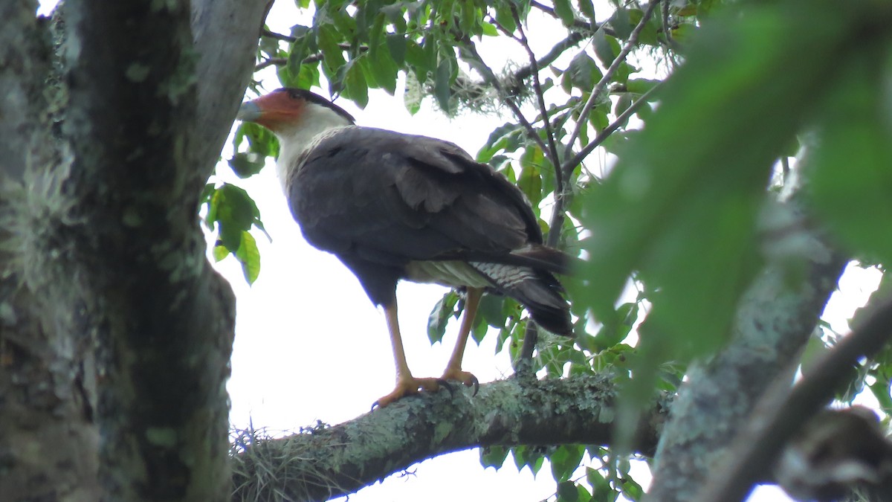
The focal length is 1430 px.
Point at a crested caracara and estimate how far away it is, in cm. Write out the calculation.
Position in the image: (409, 217)
Edge pixels: (249, 102), (567, 332)
Span in the image = √((567 - 249)² + (332 - 102)²) = 392 px
Physical span ≈ 49.0 cm
Depth = focal length · physical span / span in the image = 1430 · 49.0 / 392 = 178.8 cm
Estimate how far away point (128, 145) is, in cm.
95.6
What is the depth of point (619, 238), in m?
0.711
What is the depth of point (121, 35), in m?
0.936
